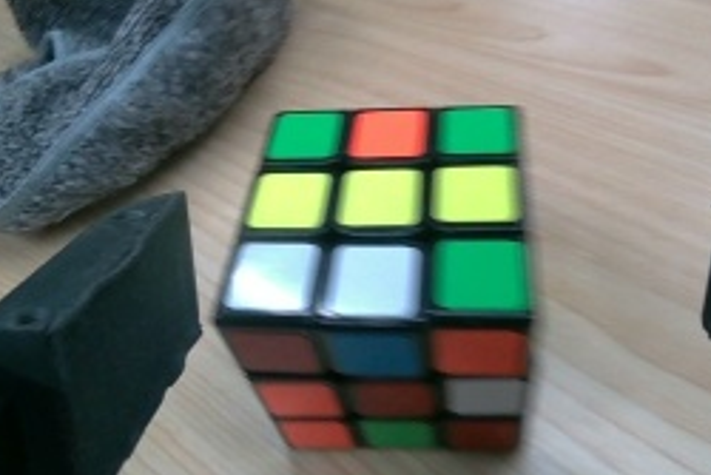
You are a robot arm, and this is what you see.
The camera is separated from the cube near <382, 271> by 11.0 centimetres.
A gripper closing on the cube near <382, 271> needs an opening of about 5.5 centimetres.
